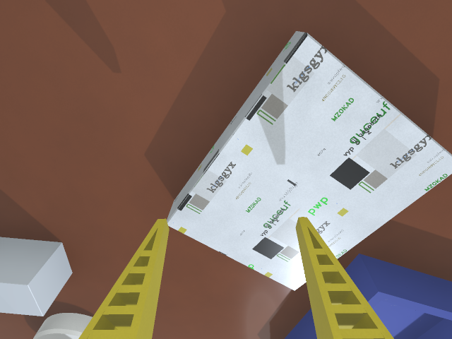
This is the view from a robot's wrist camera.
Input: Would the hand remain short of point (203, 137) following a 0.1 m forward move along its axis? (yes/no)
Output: No.
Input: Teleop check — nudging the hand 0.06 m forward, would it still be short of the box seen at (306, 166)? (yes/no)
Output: No.
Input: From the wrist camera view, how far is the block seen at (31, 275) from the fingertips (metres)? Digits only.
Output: 0.170
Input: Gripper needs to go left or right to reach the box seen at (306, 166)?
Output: right
